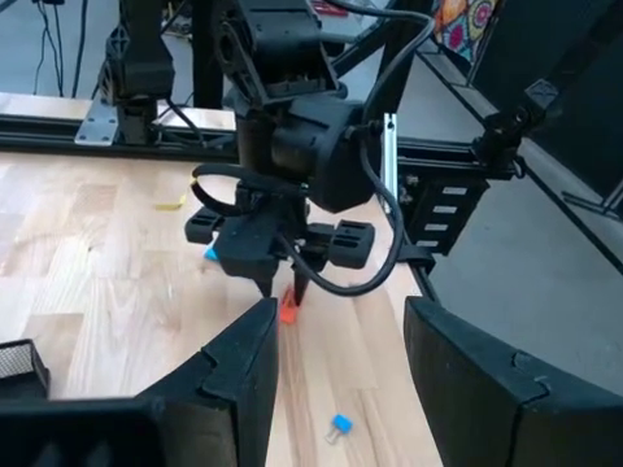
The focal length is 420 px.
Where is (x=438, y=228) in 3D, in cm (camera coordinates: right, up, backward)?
(23.7, 0.8, -79.4)

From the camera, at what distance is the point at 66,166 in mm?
572

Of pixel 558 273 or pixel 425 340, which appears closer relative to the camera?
pixel 425 340

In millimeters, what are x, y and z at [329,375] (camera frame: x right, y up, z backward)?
(17, -137, -404)

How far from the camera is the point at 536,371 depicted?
6.6 centimetres

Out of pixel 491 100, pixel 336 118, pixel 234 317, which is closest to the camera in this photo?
pixel 336 118

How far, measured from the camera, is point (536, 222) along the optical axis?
2.25m

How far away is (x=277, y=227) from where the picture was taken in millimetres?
350

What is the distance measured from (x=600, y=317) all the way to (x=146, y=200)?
1.93 m

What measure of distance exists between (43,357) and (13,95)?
526mm

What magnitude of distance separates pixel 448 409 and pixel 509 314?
71.12 inches

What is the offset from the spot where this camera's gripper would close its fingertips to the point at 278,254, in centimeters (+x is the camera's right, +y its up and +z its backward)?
(-3.5, 0.3, -23.4)

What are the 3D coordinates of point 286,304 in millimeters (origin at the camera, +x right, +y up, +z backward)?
(-28, -77, -458)

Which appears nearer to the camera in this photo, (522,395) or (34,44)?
(522,395)

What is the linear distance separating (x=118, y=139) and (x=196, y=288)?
0.30 meters

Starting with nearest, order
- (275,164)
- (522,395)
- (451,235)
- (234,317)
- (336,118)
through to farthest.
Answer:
(522,395) → (336,118) → (275,164) → (234,317) → (451,235)

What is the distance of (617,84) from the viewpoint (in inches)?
93.68

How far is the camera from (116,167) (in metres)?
0.59

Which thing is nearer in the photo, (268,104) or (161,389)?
(161,389)

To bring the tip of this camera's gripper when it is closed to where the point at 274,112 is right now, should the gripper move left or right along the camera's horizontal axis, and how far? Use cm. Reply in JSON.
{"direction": "left", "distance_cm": 3.5}

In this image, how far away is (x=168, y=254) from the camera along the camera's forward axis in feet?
1.59

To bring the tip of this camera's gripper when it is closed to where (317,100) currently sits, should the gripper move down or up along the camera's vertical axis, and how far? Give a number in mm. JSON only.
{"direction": "up", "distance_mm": 112}

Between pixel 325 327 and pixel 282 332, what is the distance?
4.7cm

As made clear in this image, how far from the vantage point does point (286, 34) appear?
0.30 metres

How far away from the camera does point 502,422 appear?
0.205 feet

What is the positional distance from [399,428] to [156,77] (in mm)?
517

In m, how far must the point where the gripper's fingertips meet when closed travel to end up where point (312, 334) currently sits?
0.34
